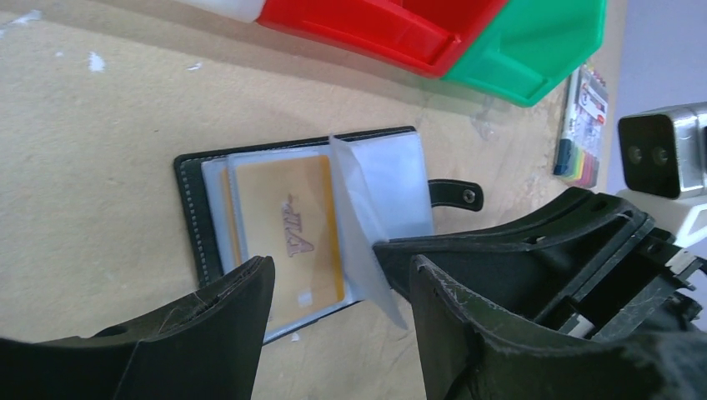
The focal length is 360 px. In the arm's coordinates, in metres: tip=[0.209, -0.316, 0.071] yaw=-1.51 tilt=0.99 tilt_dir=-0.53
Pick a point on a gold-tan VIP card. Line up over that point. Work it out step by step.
Gold-tan VIP card: pixel (286, 195)
Spot straight below the gripper: (279, 245)
Gap right in the image ≈ 0.005 m
Gap up in the image ≈ 0.026 m
Image right, in the arm's axes = (cos(yaw), sin(yaw)) = (cos(-1.51), sin(-1.51)) = (0.061, -0.998)
Image up, in the arm's axes = (-sin(yaw), cos(yaw)) = (0.998, 0.061)
Move = gap right × image right + gap up × image up = 0.005 × (0.061, -0.998) + 0.026 × (0.998, 0.061) = (0.026, -0.003) m
Target = tip + move = (0.209, -0.316) + (0.026, -0.003) = (0.235, -0.319) m
Distance to move = √(0.026² + (-0.003)²) = 0.026 m
Lined up before the move (within 0.02 m)? 0.026 ≥ 0.02, so no
